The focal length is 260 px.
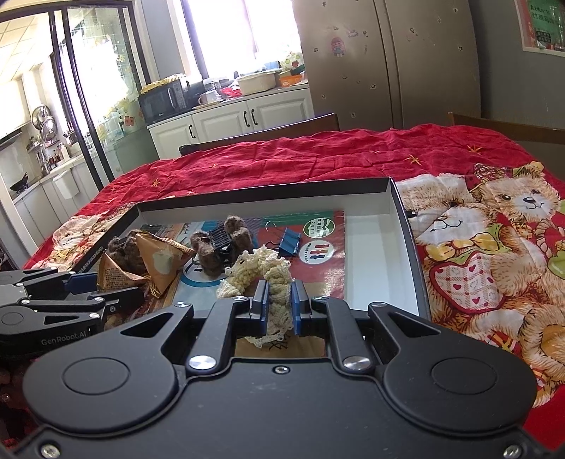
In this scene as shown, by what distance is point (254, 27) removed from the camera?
1.662 metres

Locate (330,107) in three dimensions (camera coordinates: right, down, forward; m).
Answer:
(0.242, -0.563, 1.186)

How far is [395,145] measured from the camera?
0.383 metres

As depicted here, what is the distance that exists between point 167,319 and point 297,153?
0.388m

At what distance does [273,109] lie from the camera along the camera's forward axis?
5.211ft

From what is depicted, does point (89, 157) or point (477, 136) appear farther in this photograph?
point (89, 157)

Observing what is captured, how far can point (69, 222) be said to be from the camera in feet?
1.395

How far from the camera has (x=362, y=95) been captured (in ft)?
3.640

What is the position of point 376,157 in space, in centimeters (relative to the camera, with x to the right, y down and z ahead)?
(13.9, -9.5, 35.9)

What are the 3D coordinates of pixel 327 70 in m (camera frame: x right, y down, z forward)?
(0.220, -0.718, 1.081)

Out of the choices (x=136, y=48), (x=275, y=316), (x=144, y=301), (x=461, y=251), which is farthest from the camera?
(x=136, y=48)

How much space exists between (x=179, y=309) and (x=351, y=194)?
0.200 m

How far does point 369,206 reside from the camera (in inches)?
9.45

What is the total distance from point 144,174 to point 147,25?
2182 mm

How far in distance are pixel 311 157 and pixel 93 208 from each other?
483mm

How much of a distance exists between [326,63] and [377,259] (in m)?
1.174

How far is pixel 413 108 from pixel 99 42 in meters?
2.348

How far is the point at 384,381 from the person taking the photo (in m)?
0.047

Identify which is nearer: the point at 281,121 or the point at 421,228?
the point at 421,228

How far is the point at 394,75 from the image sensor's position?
101.2 cm

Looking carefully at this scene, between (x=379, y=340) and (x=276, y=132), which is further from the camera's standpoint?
(x=276, y=132)

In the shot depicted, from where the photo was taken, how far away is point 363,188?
0.784 feet

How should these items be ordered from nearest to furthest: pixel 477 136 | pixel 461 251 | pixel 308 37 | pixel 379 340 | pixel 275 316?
pixel 379 340, pixel 275 316, pixel 461 251, pixel 477 136, pixel 308 37
